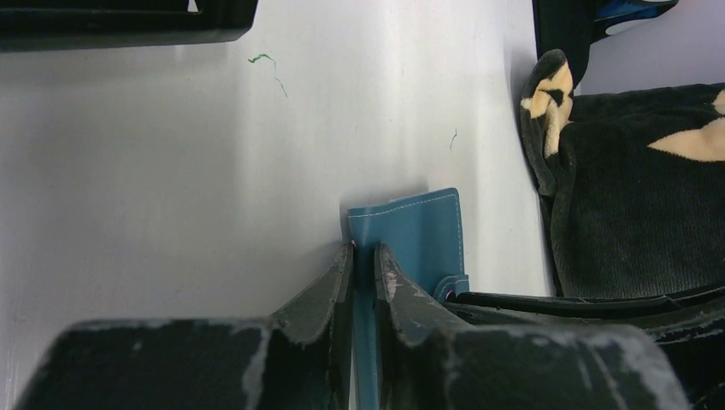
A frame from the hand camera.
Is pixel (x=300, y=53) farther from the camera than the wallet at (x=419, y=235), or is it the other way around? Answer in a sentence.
That's the wallet at (x=419, y=235).
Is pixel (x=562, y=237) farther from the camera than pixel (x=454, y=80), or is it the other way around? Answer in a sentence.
That's pixel (x=562, y=237).
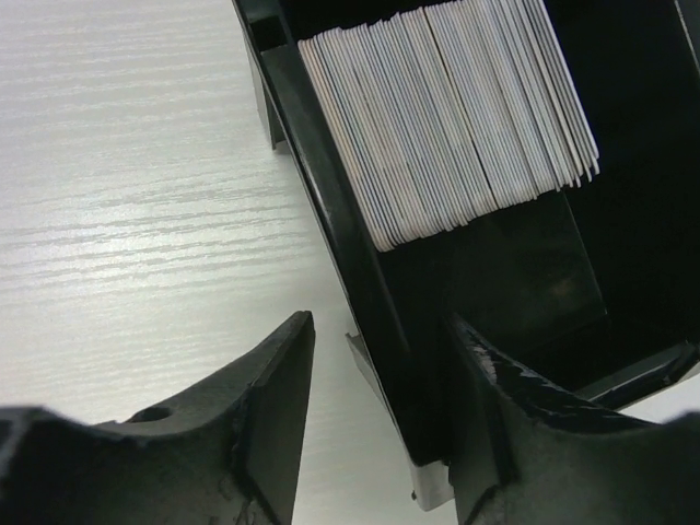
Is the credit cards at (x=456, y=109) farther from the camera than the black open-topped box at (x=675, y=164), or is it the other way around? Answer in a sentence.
That's the black open-topped box.
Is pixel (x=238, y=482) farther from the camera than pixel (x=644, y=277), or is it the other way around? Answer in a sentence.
That's pixel (x=644, y=277).
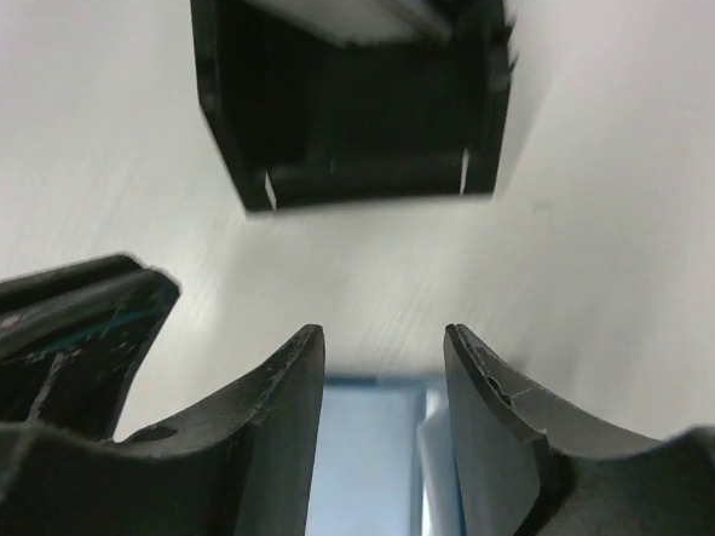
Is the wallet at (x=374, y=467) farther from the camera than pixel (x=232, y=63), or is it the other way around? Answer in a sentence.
That's the wallet at (x=374, y=467).
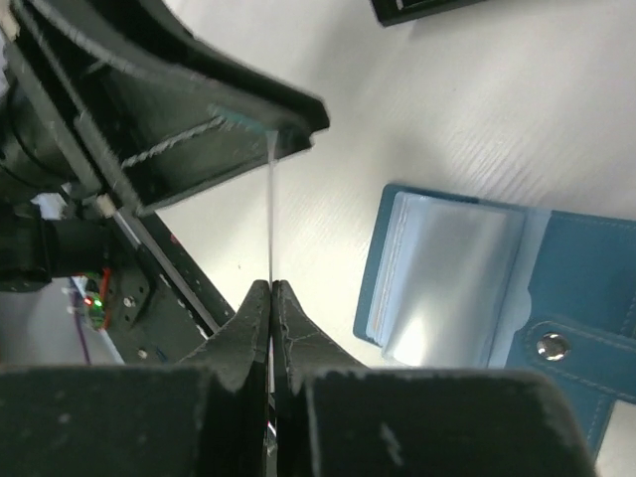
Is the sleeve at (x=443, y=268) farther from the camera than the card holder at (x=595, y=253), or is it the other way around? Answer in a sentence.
That's the sleeve.
